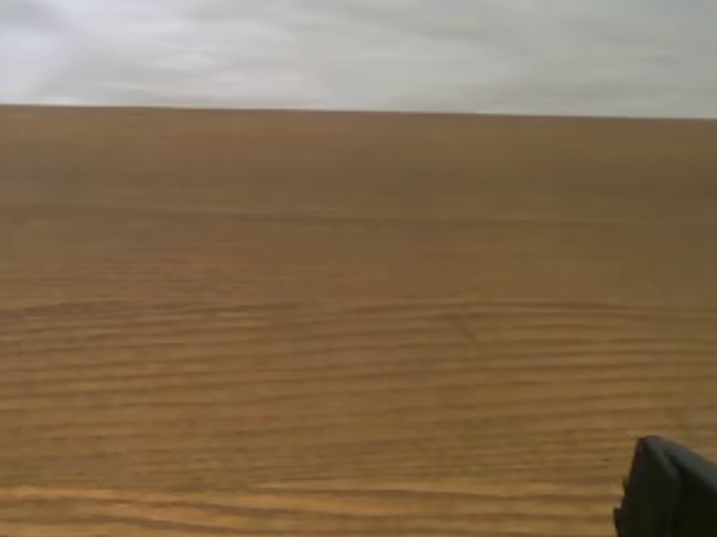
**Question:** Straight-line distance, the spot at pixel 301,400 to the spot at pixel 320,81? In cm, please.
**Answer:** 34.7 cm

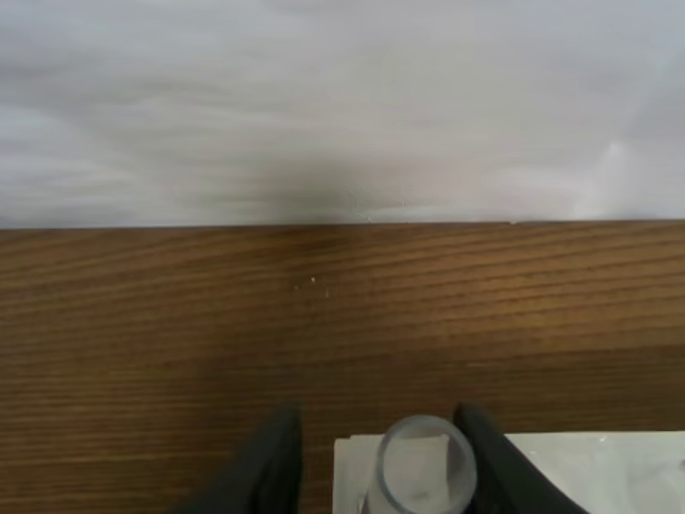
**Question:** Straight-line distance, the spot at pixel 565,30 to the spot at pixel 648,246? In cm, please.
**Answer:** 14.2 cm

